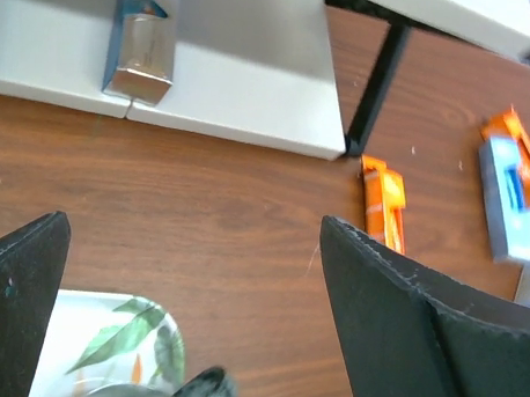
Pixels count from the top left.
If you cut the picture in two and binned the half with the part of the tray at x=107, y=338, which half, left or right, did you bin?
left
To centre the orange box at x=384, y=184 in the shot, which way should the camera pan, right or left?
right
